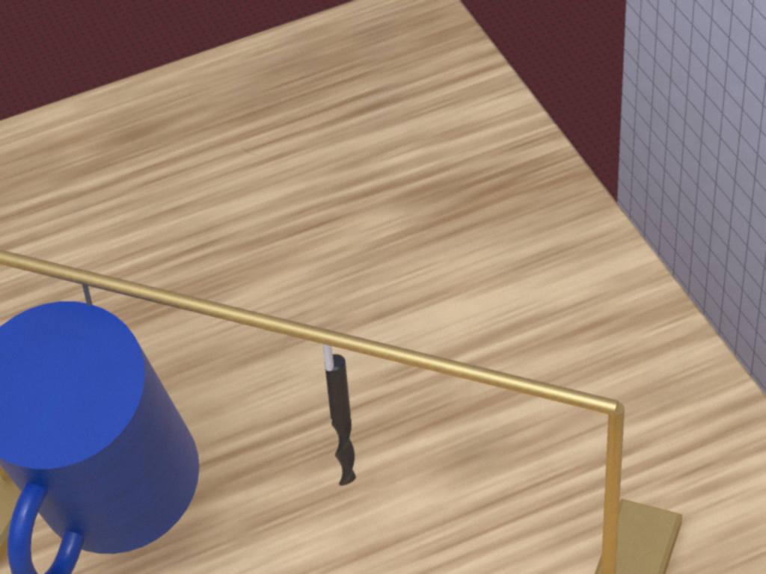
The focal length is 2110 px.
- How far is the mug at [88, 436] from me, looking through this camera?
A) 1.473 m
B) 0.872 m
- B
- How much distance separates the camera from the surface at [81, 524]?
A) 0.574 m
B) 0.925 m
- B
- Estimate the distance from the camera to the surface at [593, 476].
A) 1.028 m
B) 0.519 m
C) 0.262 m
- A
- please estimate depth for the surface at [660, 16]
A) 1.359 m
B) 1.913 m
- A
